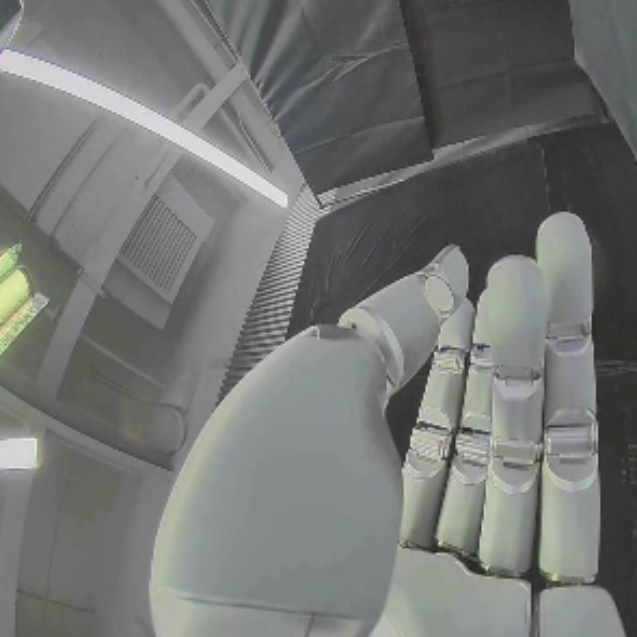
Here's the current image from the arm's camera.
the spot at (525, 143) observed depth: 0.850 meters
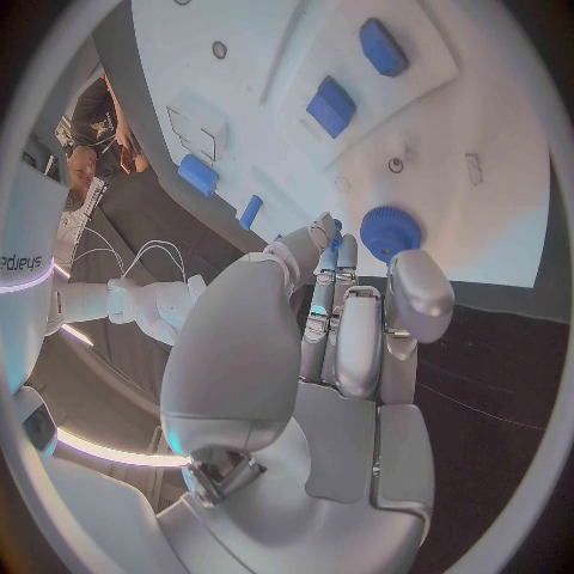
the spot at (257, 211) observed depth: 0.211 meters
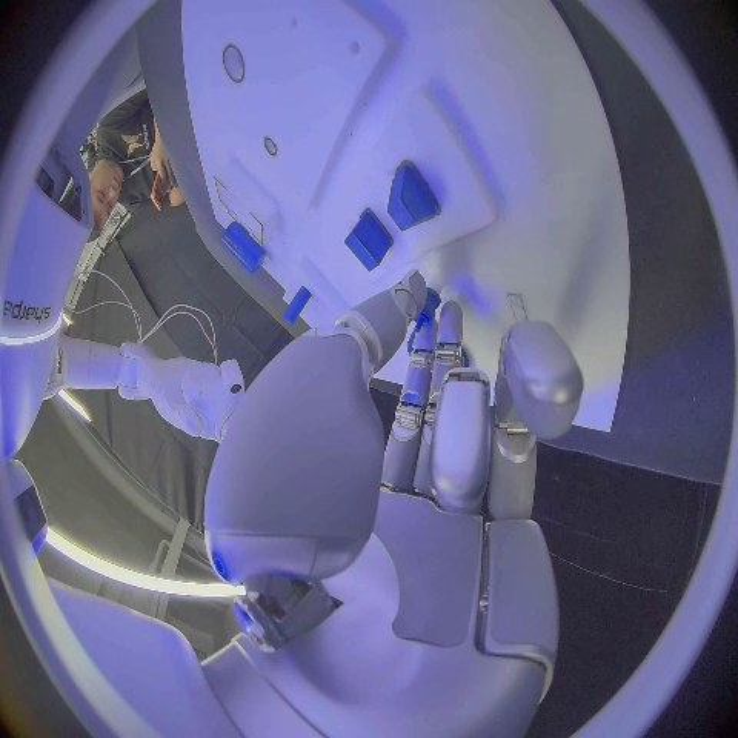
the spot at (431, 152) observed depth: 0.065 meters
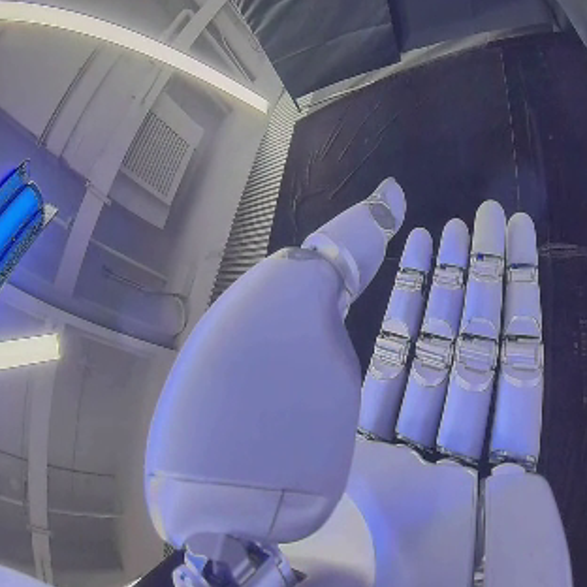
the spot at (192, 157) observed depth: 1.799 meters
